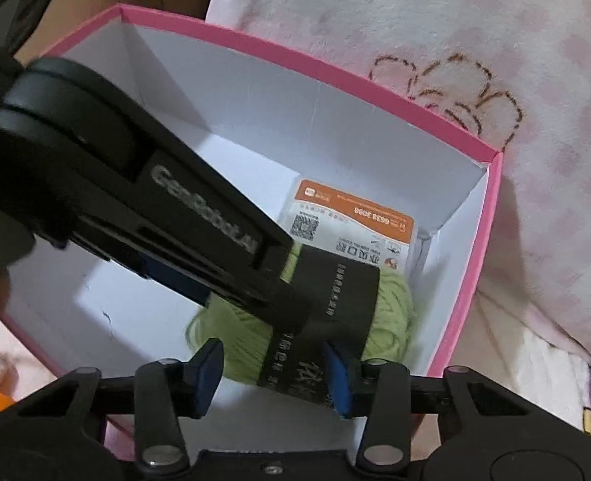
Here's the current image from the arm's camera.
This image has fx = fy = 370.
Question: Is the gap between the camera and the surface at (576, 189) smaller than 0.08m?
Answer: No.

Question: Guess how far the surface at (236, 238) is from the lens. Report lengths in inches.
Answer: Estimated at 3.8in.

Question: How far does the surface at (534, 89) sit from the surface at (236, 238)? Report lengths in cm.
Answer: They're about 17.4cm apart.

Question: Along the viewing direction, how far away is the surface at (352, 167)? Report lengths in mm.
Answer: About 250mm from the camera.

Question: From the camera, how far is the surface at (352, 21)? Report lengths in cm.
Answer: The surface at (352, 21) sits about 18.6cm away.

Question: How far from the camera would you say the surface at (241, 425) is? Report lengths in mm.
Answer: About 200mm.

